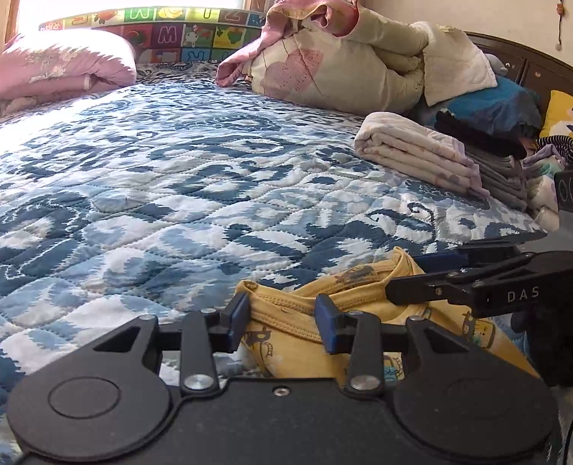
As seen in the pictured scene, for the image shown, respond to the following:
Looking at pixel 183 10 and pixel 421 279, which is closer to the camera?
pixel 421 279

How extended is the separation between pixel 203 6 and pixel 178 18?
147 millimetres

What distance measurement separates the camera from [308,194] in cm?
30.2

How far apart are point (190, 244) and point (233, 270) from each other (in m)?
0.042

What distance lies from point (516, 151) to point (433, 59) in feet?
1.744

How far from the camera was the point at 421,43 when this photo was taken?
713 mm

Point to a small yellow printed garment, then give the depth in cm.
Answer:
[292,312], 14.0 cm

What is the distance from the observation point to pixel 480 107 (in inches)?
26.61

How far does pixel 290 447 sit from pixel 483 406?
0.045 metres

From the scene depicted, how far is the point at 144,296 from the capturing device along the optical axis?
15.2 centimetres

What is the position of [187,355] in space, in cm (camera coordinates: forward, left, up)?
(6.9, 2.7, -3.4)

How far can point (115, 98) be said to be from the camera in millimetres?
663

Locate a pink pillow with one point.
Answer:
(58, 64)

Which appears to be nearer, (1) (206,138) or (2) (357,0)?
(1) (206,138)

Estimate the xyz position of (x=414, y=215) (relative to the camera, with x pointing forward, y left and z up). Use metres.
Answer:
(0.309, -0.152, 0.020)

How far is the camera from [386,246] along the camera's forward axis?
24.6cm

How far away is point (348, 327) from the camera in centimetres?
9.9

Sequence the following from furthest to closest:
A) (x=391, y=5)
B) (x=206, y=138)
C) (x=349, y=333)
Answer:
(x=391, y=5), (x=206, y=138), (x=349, y=333)

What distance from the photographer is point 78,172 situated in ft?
0.866
